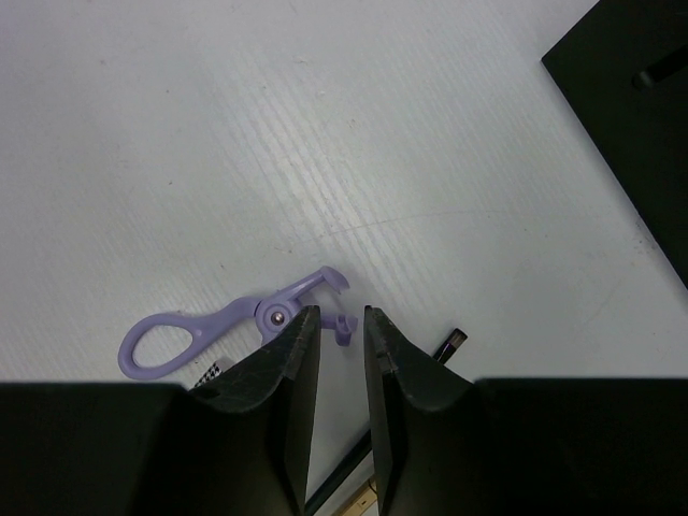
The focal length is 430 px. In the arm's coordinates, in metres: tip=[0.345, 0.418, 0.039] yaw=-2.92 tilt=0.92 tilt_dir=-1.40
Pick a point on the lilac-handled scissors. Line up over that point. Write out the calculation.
Lilac-handled scissors: at (273, 312)
Spot straight below the gripper: (337, 309)
Offset right in the image ≈ -0.027 m
Offset up in the image ≈ 0.000 m
Image right, in the arm's axes = (cos(yaw), sin(yaw)) = (cos(-2.92), sin(-2.92)) = (-0.976, -0.220)
Image up, in the arm's axes = (-sin(yaw), cos(yaw)) = (0.220, -0.976)
Move = offset right · image right + offset up · image up = -0.027 · (-0.976, -0.220) + 0.000 · (0.220, -0.976) = (0.026, 0.006) m
New position = tip + move = (0.345, 0.418) + (0.026, 0.006) = (0.371, 0.424) m
Distance to move = √(0.026² + 0.006²) = 0.027 m
Lined up before the move (within 0.02 m)? 0.027 ≥ 0.02, so no
